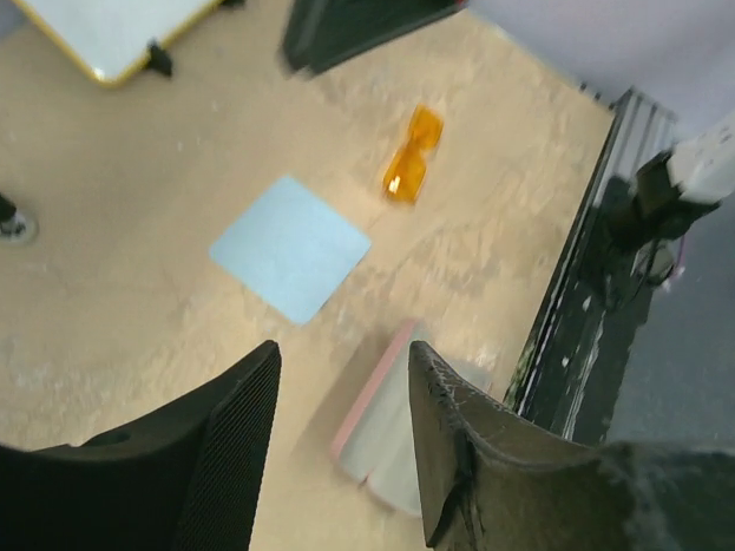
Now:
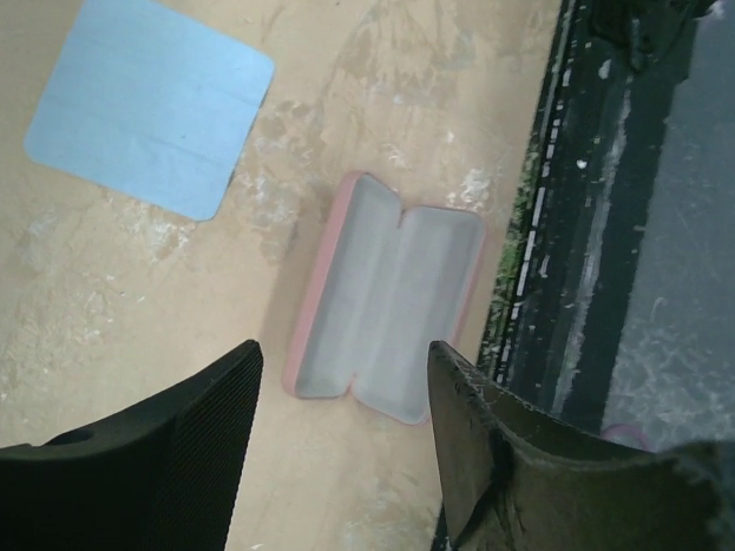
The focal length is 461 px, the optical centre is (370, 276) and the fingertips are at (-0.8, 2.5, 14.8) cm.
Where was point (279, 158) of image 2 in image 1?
[358, 300]
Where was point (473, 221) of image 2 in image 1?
[482, 377]
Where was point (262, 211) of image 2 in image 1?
[338, 331]
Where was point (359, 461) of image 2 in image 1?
[358, 547]
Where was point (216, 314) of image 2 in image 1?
[286, 392]
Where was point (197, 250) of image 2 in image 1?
[288, 344]
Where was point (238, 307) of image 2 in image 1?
[303, 392]
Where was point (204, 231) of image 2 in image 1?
[296, 333]
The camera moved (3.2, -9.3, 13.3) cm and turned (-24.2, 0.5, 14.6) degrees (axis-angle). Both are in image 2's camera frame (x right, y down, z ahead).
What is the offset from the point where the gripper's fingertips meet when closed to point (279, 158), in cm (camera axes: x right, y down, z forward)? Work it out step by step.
Match in image 1: (358, 300)
Lens distortion: small
Corrected for the turn = (358, 300) rotated by (24.2, -0.5, -14.6) degrees = (334, 102)
Parallax in y = 102 − 158 = -56 px
Pixels from centre = 102 − 276 = -174 px
Depth = (focal length × move down − pixels from centre × move ahead) ÷ parallax = (461 × (-9.3) − (-174) × 13.3) ÷ (-56) = (-4287.3 − (-2314.2)) ÷ (-56) = -1973.1 ÷ (-56) = 35.2 cm
Right of the camera = (x − centre x) × depth ÷ focal length = (279 − 370) × 35.2 ÷ 461 = -6.9 cm
Down from the camera = (y − centre y) × depth ÷ focal length = (158 − 276) × 35.2 ÷ 461 = -9.0 cm
From the fingertips = (right, down, depth) − fingertips = (-6.9, -9.0, 35.2) − (-0.8, 2.5, 14.8) = (-6.1, -11.5, 20.4) cm
If I closed now, would that point be between the fingertips? no
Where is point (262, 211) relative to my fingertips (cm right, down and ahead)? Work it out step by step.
Match in image 1: (338, 331)
Lens distortion: small
Corrected for the turn = (338, 331) rotated by (24.2, -0.5, -14.6) degrees = (322, 141)
Parallax in y = 141 − 211 = -70 px
Pixels from centre = 141 − 276 = -135 px
Depth = (focal length × move down − pixels from centre × move ahead) ÷ parallax = (461 × (-9.3) − (-135) × 13.3) ÷ (-70) = (-4287.3 − (-1795.5)) ÷ (-70) = -2491.8 ÷ (-70) = 35.6 cm
Right of the camera = (x − centre x) × depth ÷ focal length = (262 − 370) × 35.6 ÷ 461 = -8.3 cm
Down from the camera = (y − centre y) × depth ÷ focal length = (211 − 276) × 35.6 ÷ 461 = -5.0 cm
From the fingertips = (right, down, depth) − fingertips = (-8.3, -5.0, 35.6) − (-0.8, 2.5, 14.8) = (-7.5, -7.5, 20.8) cm
If I closed now, would that point be between the fingertips? no
